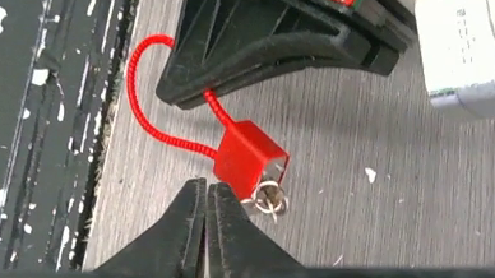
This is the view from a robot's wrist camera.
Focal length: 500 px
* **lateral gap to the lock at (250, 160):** Right by 1.9 cm.
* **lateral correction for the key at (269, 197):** Right.
